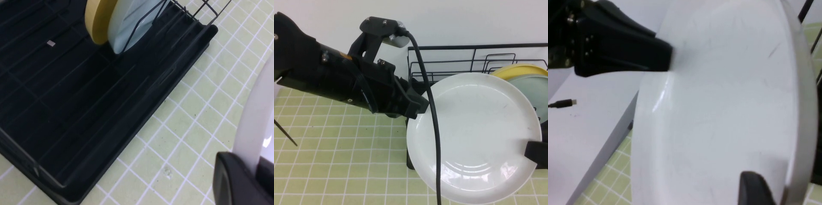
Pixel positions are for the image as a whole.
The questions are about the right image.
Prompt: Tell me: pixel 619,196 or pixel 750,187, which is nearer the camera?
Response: Pixel 750,187.

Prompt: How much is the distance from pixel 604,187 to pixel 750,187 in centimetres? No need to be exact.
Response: Around 62 cm.

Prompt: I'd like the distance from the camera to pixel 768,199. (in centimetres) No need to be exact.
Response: Around 9 cm.

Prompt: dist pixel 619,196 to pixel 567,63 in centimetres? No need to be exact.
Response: Around 43 cm.

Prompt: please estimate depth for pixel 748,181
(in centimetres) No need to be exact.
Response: Around 11 cm.

